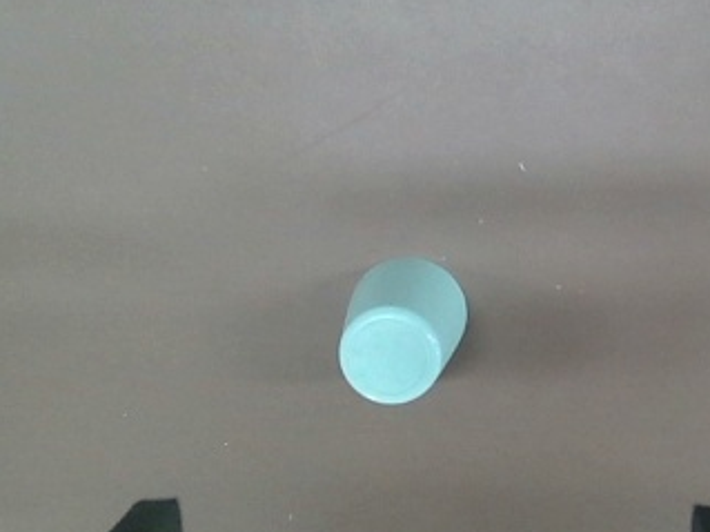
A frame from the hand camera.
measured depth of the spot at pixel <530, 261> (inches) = 21.2
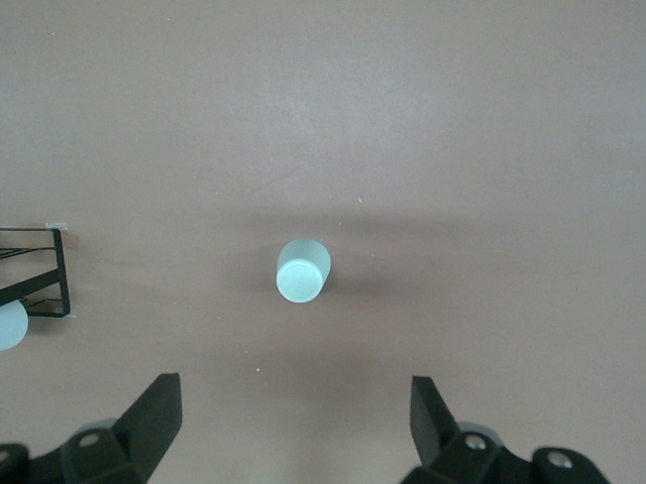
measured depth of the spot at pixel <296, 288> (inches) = 18.9
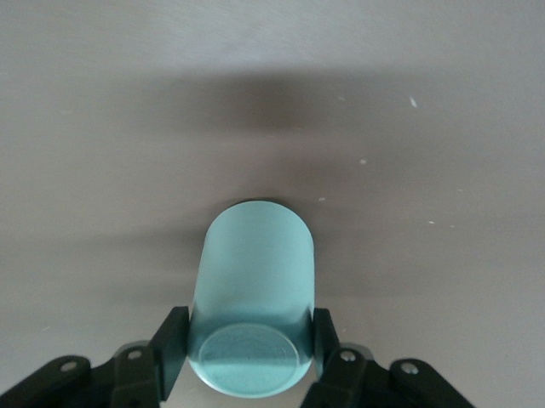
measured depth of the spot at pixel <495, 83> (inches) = 7.0
